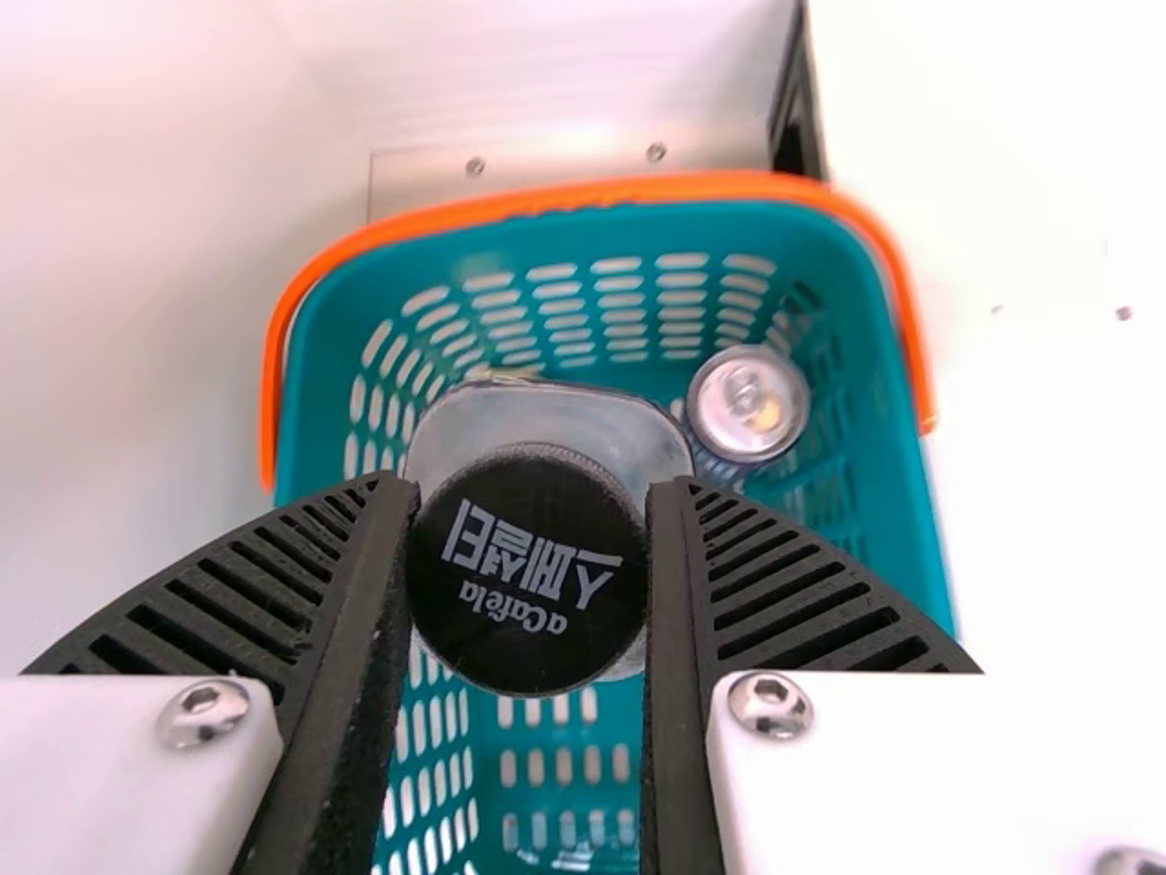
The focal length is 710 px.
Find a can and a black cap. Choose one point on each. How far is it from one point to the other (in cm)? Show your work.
Can: pixel (747, 405), depth ≈ 32.8 cm
Black cap: pixel (529, 545), depth ≈ 11.1 cm
Gap in the image plane ≈ 8.9 cm
Depth gap = 32.8 − 11.1 = 21.7 cm
Distance = √(gap in the image plane² + depth gap²) = √(8.9² + 21.7²) = 23.5 cm
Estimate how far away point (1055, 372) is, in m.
0.33
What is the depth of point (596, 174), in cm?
53.5
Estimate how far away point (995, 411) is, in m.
0.33
